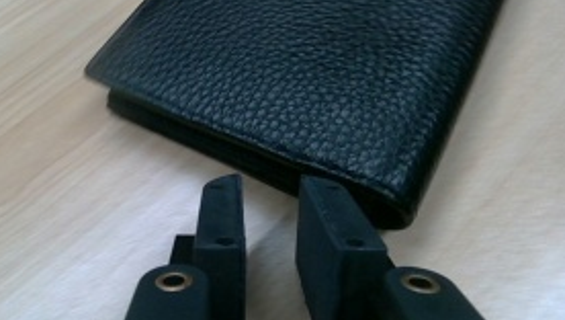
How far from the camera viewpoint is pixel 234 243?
0.074 m

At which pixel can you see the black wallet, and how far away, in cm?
(326, 54), 13.2 cm

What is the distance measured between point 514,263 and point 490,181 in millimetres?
22

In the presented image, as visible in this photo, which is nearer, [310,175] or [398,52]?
[310,175]

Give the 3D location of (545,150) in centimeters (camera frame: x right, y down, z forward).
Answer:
(7.1, -0.2, 13.0)

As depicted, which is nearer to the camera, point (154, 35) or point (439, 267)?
point (439, 267)

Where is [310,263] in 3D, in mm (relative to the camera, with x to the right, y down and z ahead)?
(5, 21, 89)

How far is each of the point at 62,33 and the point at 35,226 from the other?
0.248 ft

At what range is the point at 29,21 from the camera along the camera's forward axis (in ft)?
0.522

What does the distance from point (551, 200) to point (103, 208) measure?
4.71 inches

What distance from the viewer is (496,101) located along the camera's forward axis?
0.139 metres

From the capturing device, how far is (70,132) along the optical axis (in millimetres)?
134

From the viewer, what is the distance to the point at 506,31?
6.02 inches

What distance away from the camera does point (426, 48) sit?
0.131 metres

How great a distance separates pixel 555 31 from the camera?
15.2cm

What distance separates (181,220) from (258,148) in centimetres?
2.9

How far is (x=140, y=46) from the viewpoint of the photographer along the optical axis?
0.136 m

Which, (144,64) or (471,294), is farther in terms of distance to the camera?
(144,64)
